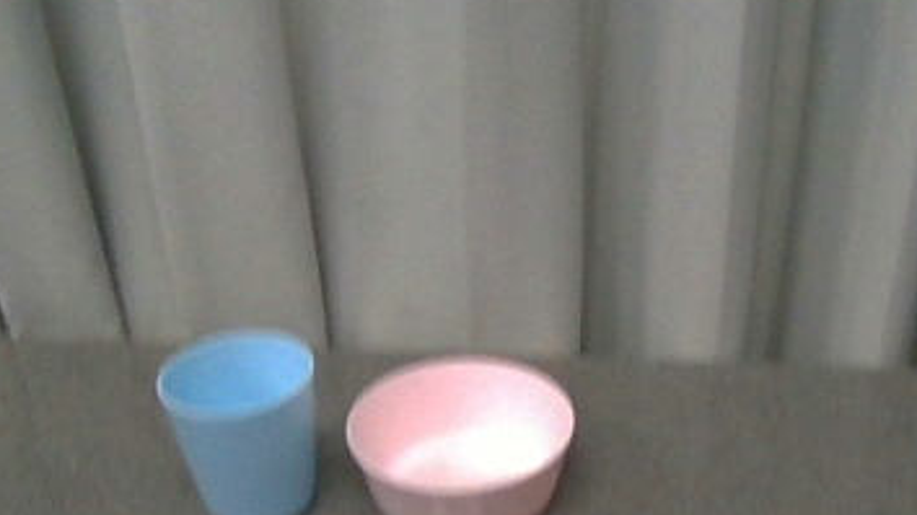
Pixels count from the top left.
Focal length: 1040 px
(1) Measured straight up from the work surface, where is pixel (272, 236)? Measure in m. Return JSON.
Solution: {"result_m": 0.087}
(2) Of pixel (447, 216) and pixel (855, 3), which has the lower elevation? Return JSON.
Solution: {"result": "pixel (447, 216)"}
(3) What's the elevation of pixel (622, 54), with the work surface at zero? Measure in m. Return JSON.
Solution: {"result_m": 0.193}
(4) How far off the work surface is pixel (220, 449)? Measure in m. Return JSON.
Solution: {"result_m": 0.060}
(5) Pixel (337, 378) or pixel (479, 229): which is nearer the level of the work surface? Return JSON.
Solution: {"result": "pixel (337, 378)"}
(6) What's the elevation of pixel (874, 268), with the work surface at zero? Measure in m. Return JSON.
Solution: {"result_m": 0.066}
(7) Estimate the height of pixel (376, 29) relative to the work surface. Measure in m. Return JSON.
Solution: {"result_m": 0.214}
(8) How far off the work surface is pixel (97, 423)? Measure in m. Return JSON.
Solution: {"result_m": 0.000}
